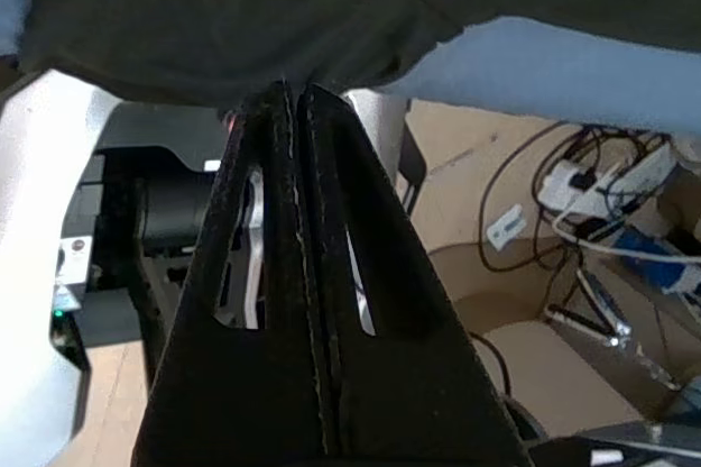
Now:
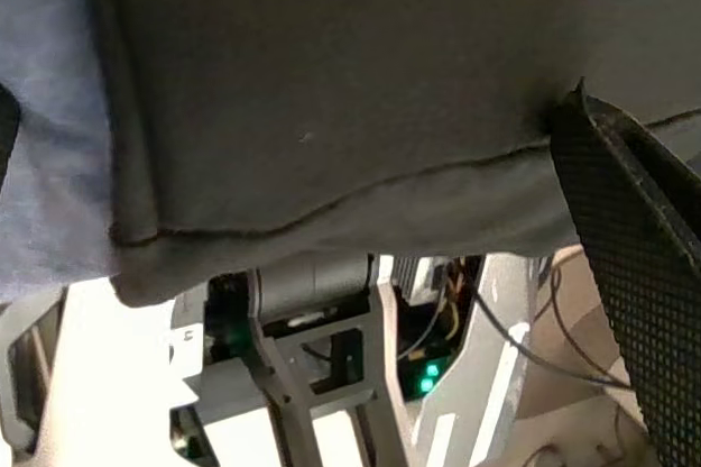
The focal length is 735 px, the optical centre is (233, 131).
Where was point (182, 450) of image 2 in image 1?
[60, 348]
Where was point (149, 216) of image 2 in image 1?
out of view
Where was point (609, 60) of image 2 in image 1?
out of view
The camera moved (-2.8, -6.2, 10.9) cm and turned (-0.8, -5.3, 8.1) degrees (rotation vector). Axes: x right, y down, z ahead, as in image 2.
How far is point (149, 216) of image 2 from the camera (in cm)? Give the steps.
Match in image 1: out of view, so can't triangulate
Estimated depth ≈ 11.1 cm
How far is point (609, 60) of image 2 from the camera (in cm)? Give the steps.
Match in image 1: out of view, so can't triangulate
Estimated depth ≈ 13.0 cm
